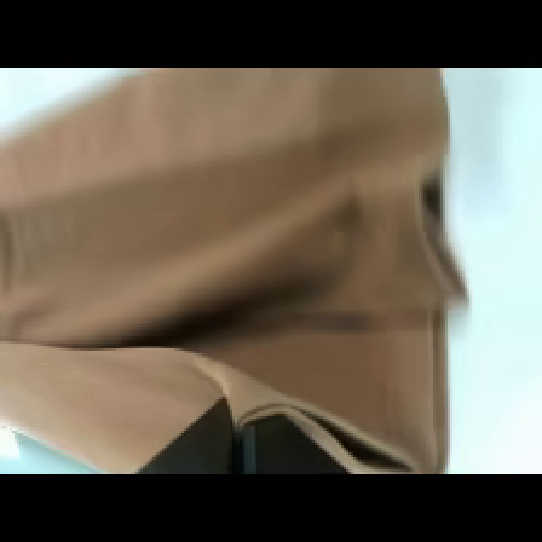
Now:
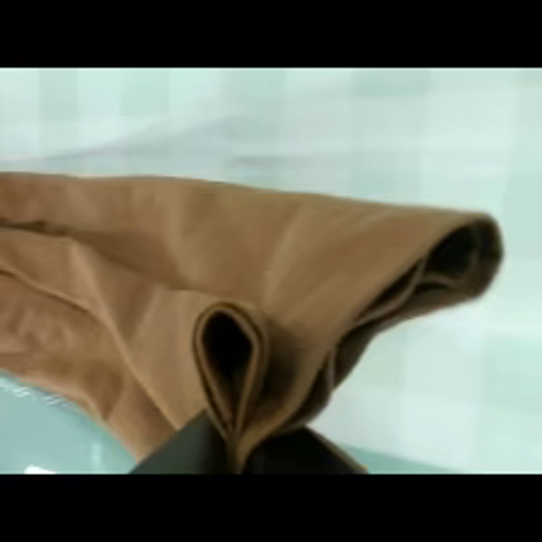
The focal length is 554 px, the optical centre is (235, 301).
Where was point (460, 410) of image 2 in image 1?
[523, 407]
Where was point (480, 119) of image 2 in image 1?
out of view
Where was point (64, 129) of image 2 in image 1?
[28, 124]
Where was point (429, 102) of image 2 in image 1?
out of view
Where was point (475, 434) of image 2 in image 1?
out of view
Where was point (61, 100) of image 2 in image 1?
[20, 91]
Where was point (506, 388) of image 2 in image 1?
out of view
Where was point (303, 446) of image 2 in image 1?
on the gripper
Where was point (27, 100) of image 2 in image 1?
out of view
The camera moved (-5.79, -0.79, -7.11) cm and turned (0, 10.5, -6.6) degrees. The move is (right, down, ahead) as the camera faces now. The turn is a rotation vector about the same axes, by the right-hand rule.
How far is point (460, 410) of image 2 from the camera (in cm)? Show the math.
Match in image 1: (523, 407)
Lens distortion: small
Corrected for the turn = (523, 407) rotated by (0, -10.5, 6.6) degrees = (392, 424)
Parallax in x = 392 - 460 = -68 px
Pixels from centre = 392 - 235 = 157 px
Depth = (focal length * move right - pixels from centre * move ahead) / parallax = (554 * (-5.79) - 157 * (-7.11)) / (-68) = (-3207.66 - (-1116.27)) / (-68) = -2091.39 / (-68) = 30.8 cm
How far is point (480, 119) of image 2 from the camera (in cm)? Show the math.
Match in image 1: out of view, so can't triangulate
Estimated depth ≈ 26.4 cm
